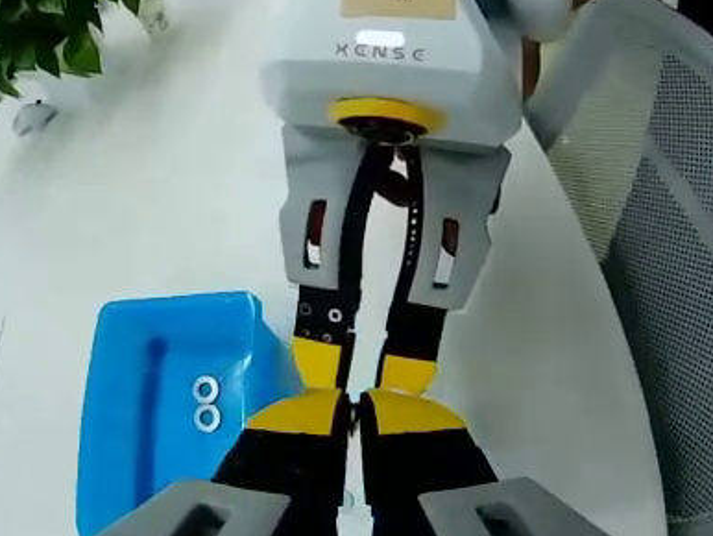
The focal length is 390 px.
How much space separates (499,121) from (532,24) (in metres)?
0.030

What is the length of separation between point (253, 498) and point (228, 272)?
249mm

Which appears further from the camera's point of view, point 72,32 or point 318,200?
point 72,32

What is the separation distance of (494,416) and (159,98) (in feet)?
1.740

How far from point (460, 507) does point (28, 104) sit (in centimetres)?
80.7

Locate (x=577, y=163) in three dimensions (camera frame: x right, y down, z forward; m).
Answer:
(0.209, -0.092, 0.316)

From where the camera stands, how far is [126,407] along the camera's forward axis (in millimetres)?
222

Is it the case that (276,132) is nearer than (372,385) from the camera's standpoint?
No

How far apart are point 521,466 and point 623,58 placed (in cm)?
31.1

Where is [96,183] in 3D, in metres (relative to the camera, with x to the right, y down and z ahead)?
(-0.306, -0.089, 0.378)

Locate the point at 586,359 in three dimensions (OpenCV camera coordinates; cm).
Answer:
(14.7, 6.3, 21.6)

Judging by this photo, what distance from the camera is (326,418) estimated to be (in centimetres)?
9.7

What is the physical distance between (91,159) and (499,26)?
50.5 centimetres

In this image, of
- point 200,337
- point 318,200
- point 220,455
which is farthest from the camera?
point 200,337

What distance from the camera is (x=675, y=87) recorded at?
19.3 centimetres

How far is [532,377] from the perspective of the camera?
0.218 metres

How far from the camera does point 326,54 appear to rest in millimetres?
74

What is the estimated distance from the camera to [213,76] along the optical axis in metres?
0.452

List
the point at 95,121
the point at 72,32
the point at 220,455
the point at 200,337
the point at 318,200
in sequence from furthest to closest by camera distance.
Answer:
the point at 95,121 → the point at 72,32 → the point at 200,337 → the point at 220,455 → the point at 318,200

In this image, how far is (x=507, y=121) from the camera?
0.090 meters

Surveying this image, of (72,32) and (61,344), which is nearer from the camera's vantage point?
(61,344)

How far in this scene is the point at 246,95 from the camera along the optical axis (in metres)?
0.414

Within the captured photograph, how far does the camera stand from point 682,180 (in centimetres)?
20.4
